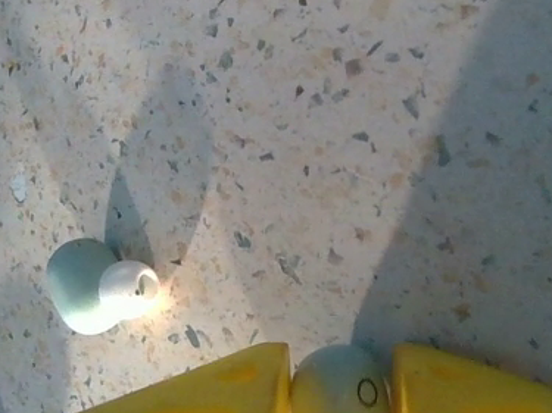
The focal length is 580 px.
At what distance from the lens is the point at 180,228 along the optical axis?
12.5cm

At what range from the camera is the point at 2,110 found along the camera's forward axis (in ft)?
0.55

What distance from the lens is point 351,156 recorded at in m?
0.10

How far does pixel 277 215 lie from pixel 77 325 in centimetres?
5.4

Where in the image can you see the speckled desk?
(479, 21)

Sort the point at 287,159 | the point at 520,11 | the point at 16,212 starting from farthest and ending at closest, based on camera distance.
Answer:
the point at 16,212, the point at 287,159, the point at 520,11

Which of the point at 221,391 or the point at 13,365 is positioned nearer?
the point at 221,391

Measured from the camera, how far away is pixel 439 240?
0.09 metres

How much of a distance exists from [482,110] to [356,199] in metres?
0.03

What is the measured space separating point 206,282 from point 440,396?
0.201 ft

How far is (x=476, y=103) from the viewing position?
8.2 cm

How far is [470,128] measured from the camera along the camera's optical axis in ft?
0.27

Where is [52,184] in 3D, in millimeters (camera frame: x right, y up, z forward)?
(-57, 6, 154)

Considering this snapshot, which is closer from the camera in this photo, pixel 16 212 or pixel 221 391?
pixel 221 391

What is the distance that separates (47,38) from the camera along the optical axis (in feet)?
0.49

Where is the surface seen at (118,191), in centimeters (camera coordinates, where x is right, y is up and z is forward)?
(-3.6, 0.4, 13.7)

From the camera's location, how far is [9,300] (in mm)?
174

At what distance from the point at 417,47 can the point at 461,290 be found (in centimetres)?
3.8
